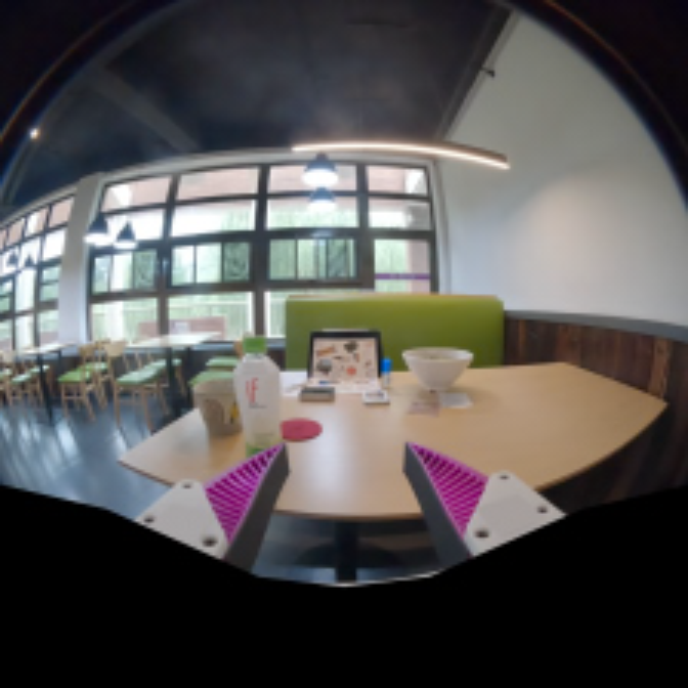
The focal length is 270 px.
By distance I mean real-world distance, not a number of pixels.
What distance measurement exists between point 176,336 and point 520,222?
136.02 inches

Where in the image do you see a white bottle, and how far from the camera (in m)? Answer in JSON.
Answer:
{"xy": [262, 397], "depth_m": 0.315}

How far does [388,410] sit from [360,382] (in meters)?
0.248

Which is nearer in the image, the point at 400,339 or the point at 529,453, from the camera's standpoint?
the point at 529,453

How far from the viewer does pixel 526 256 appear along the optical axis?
1.470 m

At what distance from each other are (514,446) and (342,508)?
0.292 metres

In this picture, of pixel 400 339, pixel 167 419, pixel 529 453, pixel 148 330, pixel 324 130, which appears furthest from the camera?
pixel 148 330

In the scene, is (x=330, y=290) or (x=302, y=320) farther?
(x=330, y=290)

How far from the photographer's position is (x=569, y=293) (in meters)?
1.073

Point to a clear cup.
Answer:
(216, 400)

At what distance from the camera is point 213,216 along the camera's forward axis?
2.955 meters

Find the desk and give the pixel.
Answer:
[400,446]

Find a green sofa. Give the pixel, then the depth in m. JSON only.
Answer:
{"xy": [431, 320], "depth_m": 1.466}

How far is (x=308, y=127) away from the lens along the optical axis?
2498 millimetres

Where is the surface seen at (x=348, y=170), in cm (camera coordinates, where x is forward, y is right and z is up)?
(311.5, 5.7, 234.5)

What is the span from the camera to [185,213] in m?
2.860

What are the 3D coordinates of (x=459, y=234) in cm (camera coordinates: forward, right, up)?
(260.1, 126.3, 118.9)

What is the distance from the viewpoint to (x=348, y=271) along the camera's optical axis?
330.0 centimetres

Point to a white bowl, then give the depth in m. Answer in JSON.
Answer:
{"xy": [437, 370], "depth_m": 0.653}

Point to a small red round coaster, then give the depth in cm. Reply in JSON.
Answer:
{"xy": [302, 431], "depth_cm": 47.3}

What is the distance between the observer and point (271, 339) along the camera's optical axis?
10.785 feet

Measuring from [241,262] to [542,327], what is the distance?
320.9 cm

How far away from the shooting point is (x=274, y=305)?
128.49 inches
